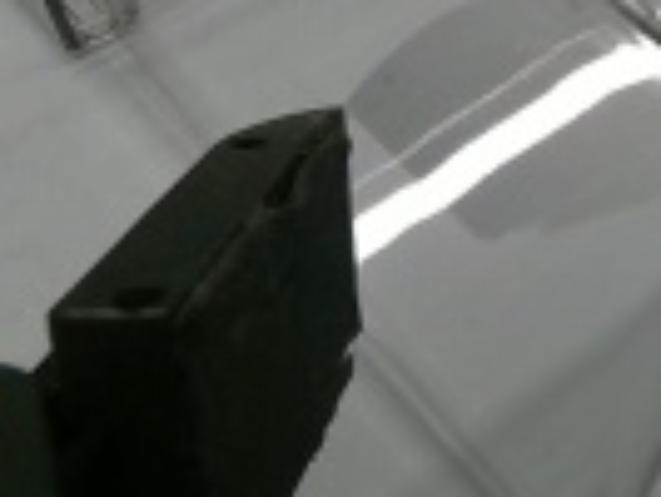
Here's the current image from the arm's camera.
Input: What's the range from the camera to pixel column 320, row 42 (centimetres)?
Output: 18.7 centimetres
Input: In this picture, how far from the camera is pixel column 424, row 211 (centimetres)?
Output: 16.7 centimetres
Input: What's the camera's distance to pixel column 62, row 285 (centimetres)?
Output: 16.8 centimetres
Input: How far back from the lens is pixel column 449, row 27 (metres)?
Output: 0.186 metres
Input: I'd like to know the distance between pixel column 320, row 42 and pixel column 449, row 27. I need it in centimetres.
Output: 2.2 centimetres
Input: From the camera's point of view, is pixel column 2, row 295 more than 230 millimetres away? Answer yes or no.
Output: no
